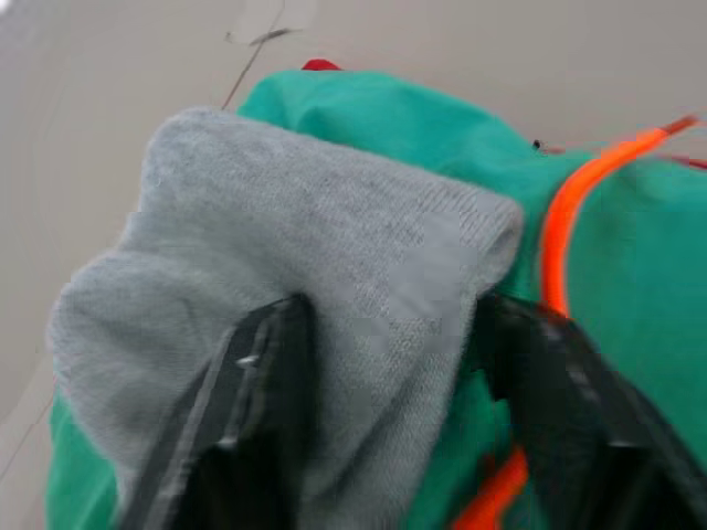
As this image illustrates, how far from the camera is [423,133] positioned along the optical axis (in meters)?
0.121

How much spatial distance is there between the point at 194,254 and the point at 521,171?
0.080m

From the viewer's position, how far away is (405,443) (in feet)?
0.277

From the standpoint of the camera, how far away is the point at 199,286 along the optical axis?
99mm

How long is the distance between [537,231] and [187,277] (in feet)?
0.263

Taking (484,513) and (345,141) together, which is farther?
(345,141)

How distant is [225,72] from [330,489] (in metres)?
0.254

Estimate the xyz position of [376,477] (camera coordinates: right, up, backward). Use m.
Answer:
(0.005, -0.043, -0.085)

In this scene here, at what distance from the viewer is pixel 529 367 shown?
78 millimetres

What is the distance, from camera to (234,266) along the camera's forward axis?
0.331 feet

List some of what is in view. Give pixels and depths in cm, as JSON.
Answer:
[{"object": "socks", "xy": [297, 287], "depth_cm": 9.5}]

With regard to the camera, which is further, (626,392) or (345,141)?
(345,141)

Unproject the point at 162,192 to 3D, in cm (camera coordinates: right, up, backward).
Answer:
(-4.5, 1.6, -10.1)

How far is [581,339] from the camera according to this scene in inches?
2.92

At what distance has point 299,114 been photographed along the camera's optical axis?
127 mm

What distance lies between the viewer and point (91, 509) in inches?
4.53

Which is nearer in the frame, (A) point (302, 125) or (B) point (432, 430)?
(B) point (432, 430)

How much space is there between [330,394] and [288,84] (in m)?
0.101
